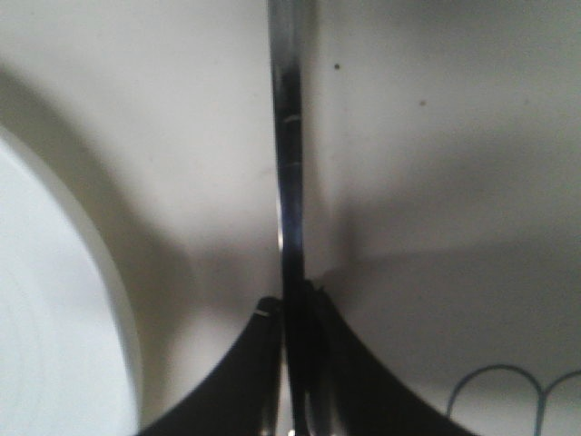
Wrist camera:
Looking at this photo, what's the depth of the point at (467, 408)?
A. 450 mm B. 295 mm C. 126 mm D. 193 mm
C. 126 mm
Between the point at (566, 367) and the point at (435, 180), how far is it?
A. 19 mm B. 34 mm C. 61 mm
C. 61 mm
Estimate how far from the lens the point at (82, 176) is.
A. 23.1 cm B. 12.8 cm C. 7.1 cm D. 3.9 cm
B. 12.8 cm
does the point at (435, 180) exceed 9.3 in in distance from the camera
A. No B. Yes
A. No
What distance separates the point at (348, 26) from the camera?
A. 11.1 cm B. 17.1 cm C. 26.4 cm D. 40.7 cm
A. 11.1 cm
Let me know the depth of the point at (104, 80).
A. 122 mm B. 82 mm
A. 122 mm
